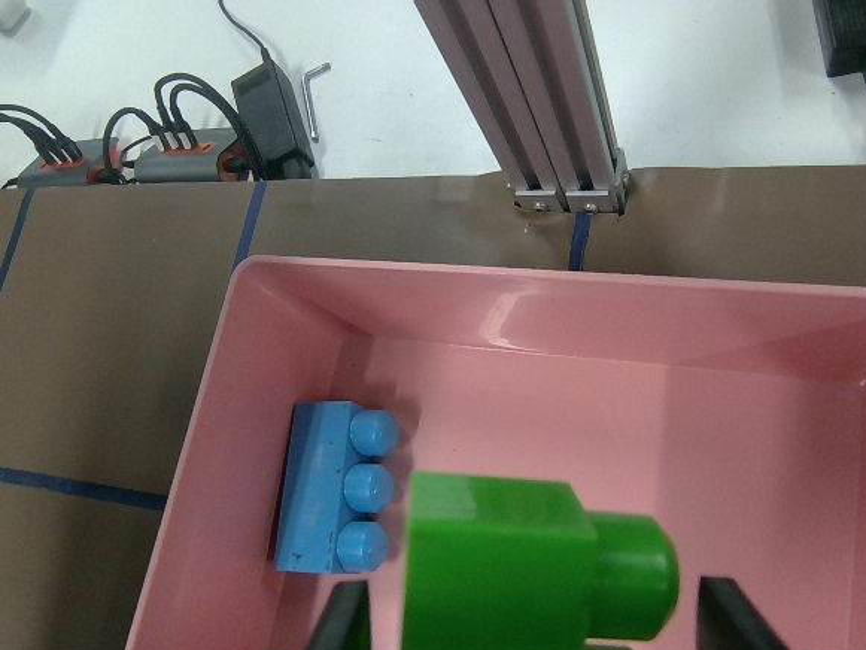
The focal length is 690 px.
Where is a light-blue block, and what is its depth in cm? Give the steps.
Pixel: (336, 480)
Endpoints: (329, 573), (346, 401)
Size in pixels = √((346 - 329)² + (573 - 401)²) = 173 px
Physical size ≈ 9.5 cm
Depth = focal length × physical size / size in pixels = 690 × 9.5 / 173 = 37.9 cm
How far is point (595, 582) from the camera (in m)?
0.15
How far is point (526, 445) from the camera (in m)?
0.39
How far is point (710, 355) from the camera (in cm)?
35.4
